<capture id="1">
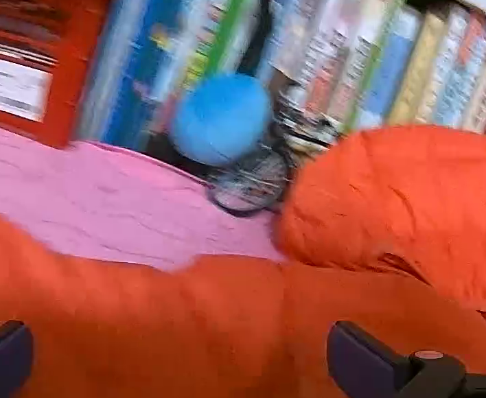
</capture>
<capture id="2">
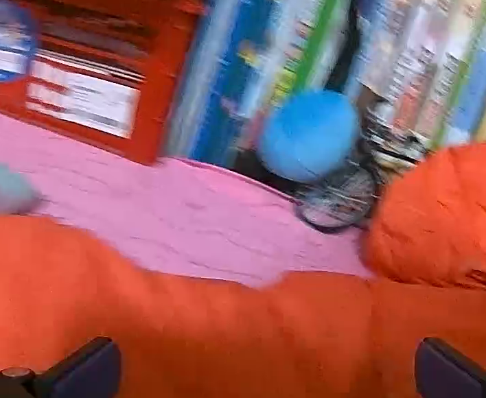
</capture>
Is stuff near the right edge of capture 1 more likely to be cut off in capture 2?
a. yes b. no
a

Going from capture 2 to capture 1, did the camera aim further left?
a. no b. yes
a

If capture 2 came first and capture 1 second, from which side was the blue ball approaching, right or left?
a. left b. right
b

